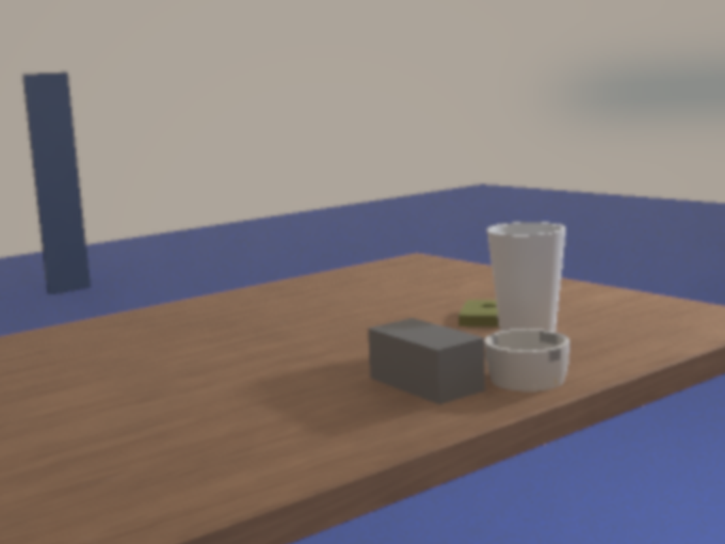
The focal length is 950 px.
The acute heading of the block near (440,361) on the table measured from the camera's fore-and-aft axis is 35 deg.
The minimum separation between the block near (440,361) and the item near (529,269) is 104 mm.
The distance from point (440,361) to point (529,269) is 175 mm.
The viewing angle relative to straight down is 78 deg.
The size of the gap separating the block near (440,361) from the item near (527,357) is 11 mm.
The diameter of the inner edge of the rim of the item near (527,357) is 61 mm.
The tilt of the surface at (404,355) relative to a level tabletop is 90 deg.
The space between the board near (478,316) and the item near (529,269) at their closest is 18 mm.
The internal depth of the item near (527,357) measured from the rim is 32 mm.
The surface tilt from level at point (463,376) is 90 deg.
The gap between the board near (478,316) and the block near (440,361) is 138 mm.
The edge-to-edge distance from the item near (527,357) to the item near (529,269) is 62 mm.
